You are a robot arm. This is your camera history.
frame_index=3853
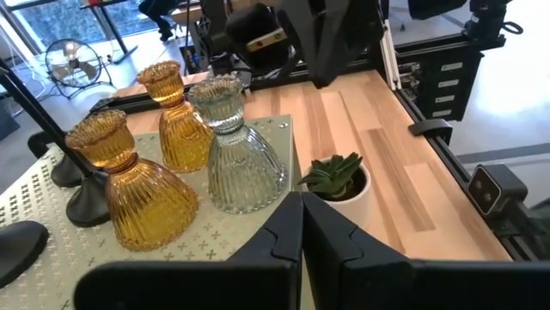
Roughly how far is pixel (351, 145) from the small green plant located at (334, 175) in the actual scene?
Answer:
Around 18.5 cm, point to point.
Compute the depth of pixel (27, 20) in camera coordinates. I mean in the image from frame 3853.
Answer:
Its depth is about 431.9 cm.
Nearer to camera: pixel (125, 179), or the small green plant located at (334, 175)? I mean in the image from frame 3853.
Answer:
Should be pixel (125, 179).
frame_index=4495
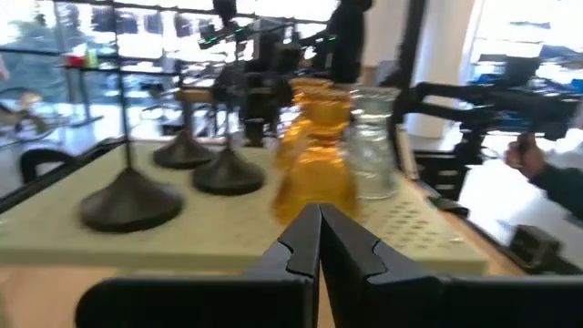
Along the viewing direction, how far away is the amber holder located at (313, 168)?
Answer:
The depth is 21.8 cm.
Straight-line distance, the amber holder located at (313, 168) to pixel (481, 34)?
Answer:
~444.2 cm
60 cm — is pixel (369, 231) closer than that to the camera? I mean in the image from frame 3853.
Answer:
yes
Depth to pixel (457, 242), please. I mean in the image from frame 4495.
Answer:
Its depth is about 20.8 cm.
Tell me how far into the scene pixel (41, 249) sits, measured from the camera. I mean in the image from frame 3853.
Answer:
I'd estimate 23.4 cm.
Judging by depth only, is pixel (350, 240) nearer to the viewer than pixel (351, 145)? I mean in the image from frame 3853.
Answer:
yes
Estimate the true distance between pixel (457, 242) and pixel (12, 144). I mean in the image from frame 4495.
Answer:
Just about 420.1 cm.
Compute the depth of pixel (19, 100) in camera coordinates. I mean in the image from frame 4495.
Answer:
Roughly 340.7 cm.
